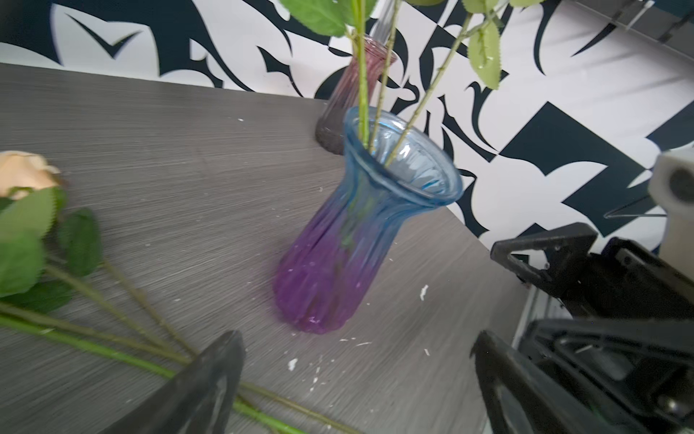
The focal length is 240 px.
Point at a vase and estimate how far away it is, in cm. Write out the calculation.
Location: (331, 261)
Edges: (324, 332), (414, 129)
Size in pixels = √((414 - 324)² + (332 - 129)²) = 222 px
Physical size ≈ 21.7 cm
Depth = focal length × physical size / size in pixels = 240 × 21.7 / 222 = 23.5 cm
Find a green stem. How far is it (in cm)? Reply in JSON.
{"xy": [83, 288], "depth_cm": 20.7}
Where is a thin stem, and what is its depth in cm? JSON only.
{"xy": [119, 276], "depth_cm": 23.6}
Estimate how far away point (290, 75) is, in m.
0.654
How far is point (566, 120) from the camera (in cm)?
50.6
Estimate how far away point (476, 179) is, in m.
0.645
